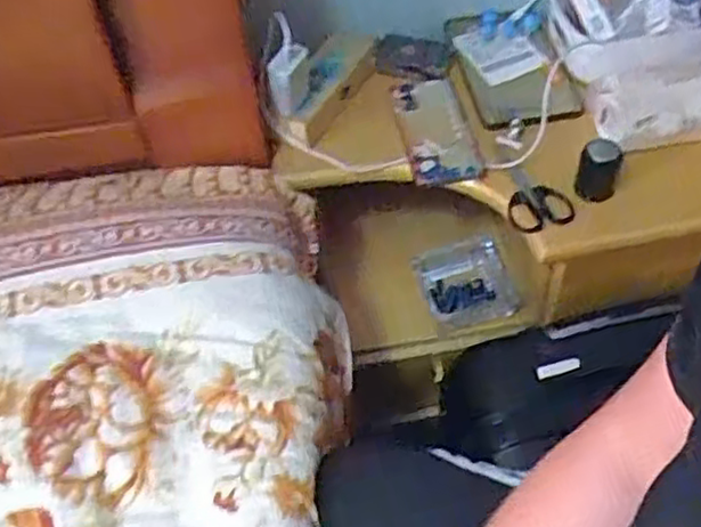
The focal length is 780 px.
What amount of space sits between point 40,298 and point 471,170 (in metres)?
0.43

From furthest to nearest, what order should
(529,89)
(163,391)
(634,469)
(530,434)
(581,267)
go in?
(529,89) > (581,267) > (530,434) > (163,391) > (634,469)

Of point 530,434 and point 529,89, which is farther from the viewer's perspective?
point 529,89

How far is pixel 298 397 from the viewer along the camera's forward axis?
2.085 ft

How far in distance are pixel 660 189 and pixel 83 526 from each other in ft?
2.04

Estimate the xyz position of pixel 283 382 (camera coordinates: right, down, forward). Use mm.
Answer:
(-55, 99, 641)

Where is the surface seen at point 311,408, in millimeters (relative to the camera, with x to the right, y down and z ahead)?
(-32, 119, 633)

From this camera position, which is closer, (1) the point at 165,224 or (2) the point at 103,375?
(2) the point at 103,375

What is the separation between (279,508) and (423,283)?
411 mm

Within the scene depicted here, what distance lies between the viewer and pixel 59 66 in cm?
73.1

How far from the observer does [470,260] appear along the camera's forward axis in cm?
93.1

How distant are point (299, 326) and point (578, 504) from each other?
0.35 meters

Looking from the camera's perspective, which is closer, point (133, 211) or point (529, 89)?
point (133, 211)

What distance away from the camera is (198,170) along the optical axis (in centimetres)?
80.4

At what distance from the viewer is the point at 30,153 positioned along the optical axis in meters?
0.80

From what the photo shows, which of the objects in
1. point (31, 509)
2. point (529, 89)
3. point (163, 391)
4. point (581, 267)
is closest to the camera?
point (31, 509)

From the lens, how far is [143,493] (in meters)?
0.58

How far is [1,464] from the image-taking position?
591 mm

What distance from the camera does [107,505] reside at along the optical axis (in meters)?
0.57

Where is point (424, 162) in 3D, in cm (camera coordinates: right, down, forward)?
(7.7, -10.5, 80.7)

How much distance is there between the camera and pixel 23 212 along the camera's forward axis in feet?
2.46

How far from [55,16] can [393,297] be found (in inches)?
19.29

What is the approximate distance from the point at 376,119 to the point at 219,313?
349 millimetres
